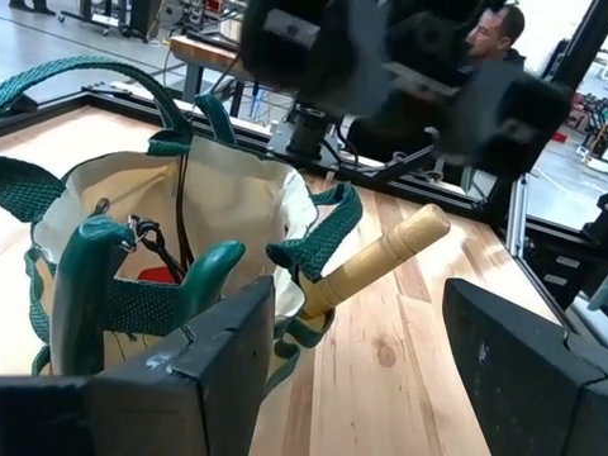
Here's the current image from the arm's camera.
Subtracting the depth of the spot at pixel 233,317 from that of the spot at pixel 23,271 gives 10.2 inches.
The range from the camera to the spot at pixel 95,252 is 4.2 inches.
The actual distance between the spot at pixel 23,271 and the spot at pixel 39,117 is close to 13.8 inches.
The spot at pixel 514,179 appears at a camera distance of 10.3 inches.
Relative to the camera, the spot at pixel 549,405 sits at a depth of 2.5 inches.
The distance between the camera and the spot at pixel 39,117 comes out to 23.4 inches.
